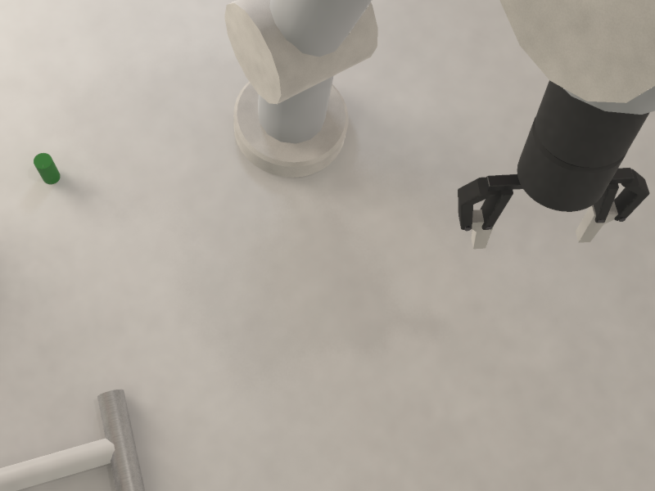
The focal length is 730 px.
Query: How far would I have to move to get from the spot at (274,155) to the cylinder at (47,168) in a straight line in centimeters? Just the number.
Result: 25.2
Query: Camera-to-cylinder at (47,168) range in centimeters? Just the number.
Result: 80.6
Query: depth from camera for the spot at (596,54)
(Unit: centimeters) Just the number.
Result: 31.7
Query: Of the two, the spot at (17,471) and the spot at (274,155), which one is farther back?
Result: spot at (274,155)
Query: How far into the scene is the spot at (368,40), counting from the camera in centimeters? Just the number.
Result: 71.1
